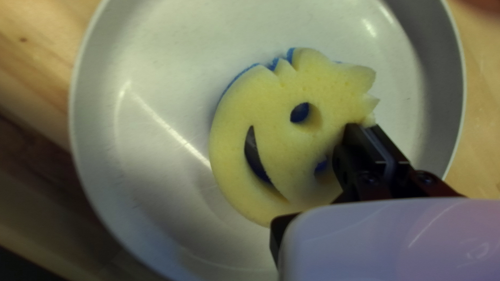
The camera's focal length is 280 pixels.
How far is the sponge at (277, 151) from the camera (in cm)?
16.0
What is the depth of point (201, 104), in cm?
18.5
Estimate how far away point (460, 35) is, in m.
0.203
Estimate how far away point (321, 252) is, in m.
0.068
